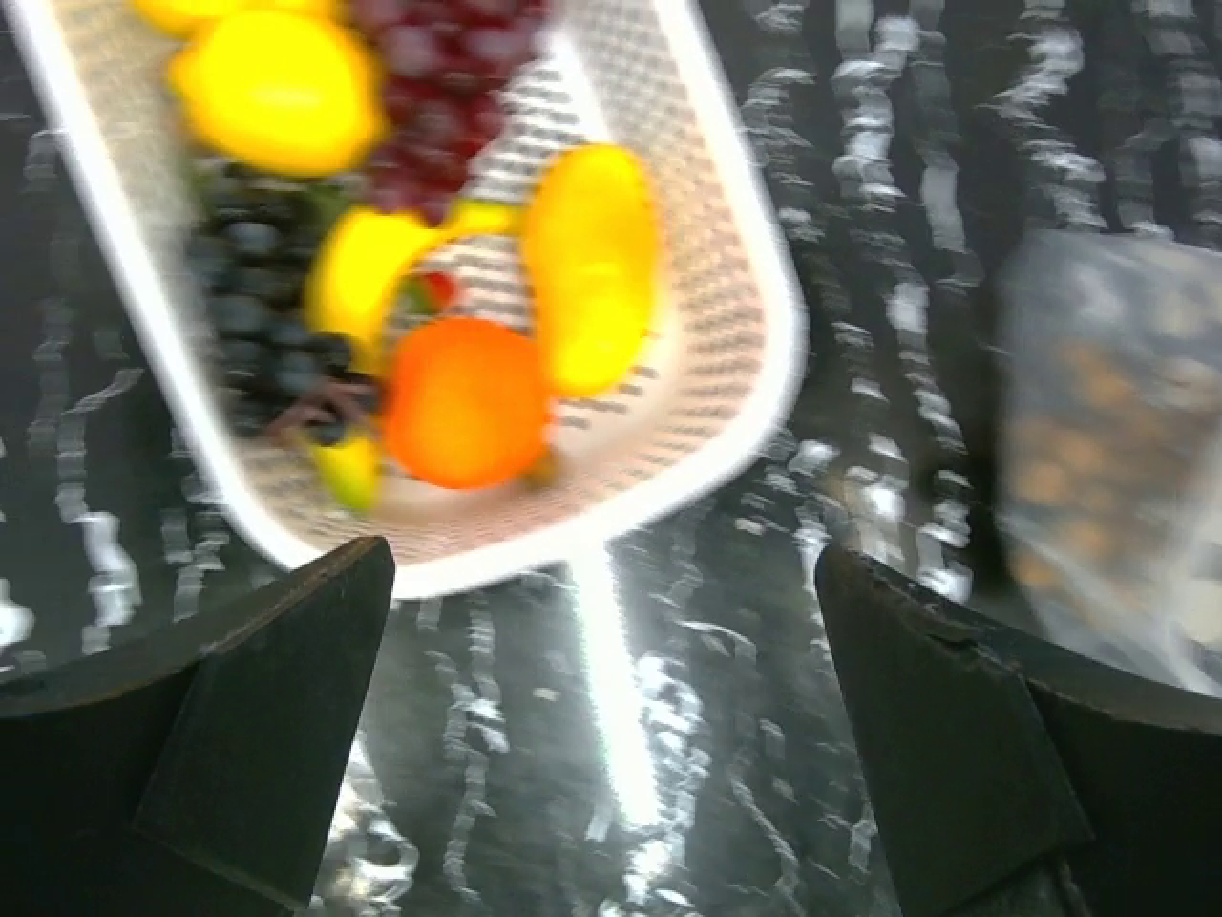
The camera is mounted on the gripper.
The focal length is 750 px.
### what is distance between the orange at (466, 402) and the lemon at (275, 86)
0.151 meters

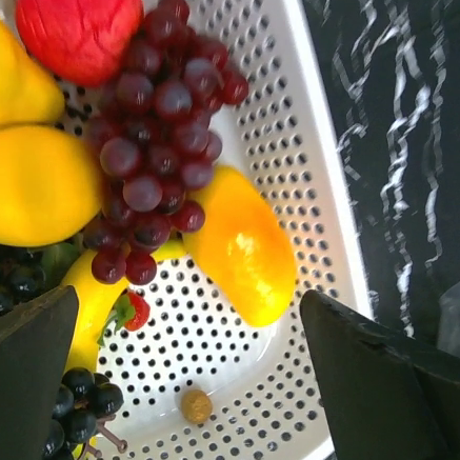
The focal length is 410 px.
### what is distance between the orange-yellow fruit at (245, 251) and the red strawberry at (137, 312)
0.085 meters

